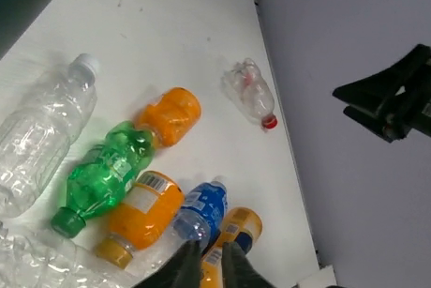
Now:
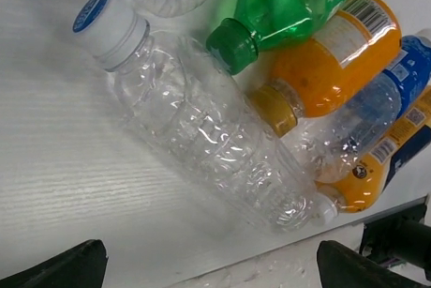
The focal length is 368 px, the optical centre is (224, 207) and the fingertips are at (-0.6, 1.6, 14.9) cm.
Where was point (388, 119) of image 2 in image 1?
[200, 235]
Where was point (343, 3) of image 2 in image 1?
[134, 179]
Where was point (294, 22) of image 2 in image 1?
[102, 198]
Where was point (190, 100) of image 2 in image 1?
[49, 262]
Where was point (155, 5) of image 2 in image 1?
[8, 212]
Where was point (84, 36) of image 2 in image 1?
out of view
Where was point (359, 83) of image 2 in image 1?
[163, 219]
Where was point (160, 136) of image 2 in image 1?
out of view
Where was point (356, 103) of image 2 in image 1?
[175, 231]
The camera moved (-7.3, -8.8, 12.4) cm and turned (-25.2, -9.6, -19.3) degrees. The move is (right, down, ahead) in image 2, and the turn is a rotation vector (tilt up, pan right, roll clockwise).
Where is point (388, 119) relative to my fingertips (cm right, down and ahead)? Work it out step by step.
Same point in image 1: (200, 235)
Lens distortion: small
Without the rotation = (200, 235) rotated by (25.2, 9.6, 19.3) degrees = (283, 70)
Shift in x = 283 - 388 = -105 px
Pixels from centre = 283 - 224 = 59 px
Depth = (focal length * move right - pixels from centre * move ahead) / shift = (368 * (-7.3) - 59 * 12.4) / (-105) = (-2686.4 - 731.6) / (-105) = -3418 / (-105) = 32.6 cm
Right of the camera = (x - centre x) * depth / focal length = (388 - 224) * 32.6 / 368 = 14.5 cm
Down from the camera = (y - centre y) * depth / focal length = (119 - 207) * 32.6 / 368 = -7.8 cm
From the fingertips = (right, down, depth) - fingertips = (14.5, -7.8, 32.6) - (-0.6, 1.6, 14.9) = (15.1, -9.4, 17.7) cm
Between the fingers? no
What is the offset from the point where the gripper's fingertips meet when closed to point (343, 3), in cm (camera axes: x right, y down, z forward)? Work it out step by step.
Same point in image 1: (134, 179)
Lens distortion: small
Without the rotation = (134, 179) rotated by (25.2, 9.6, 19.3) degrees = (234, -19)
Shift in x = 234 - 343 = -109 px
Pixels from centre = 234 - 224 = 10 px
Depth = (focal length * move right - pixels from centre * move ahead) / shift = (368 * (-7.3) - 10 * 12.4) / (-109) = (-2686.4 - 124) / (-109) = -2810.4 / (-109) = 25.8 cm
Right of the camera ≈ 8.4 cm
Down from the camera ≈ -14.5 cm
From the fingertips = (right, down, depth) - fingertips = (8.4, -14.5, 25.8) - (-0.6, 1.6, 14.9) = (9.0, -16.1, 10.9) cm
Between the fingers? no
